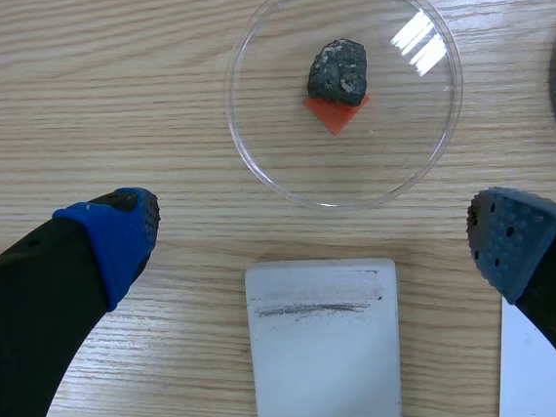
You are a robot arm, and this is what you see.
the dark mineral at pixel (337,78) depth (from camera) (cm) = 14
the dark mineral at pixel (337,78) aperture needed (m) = 0.02
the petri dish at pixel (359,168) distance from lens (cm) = 16
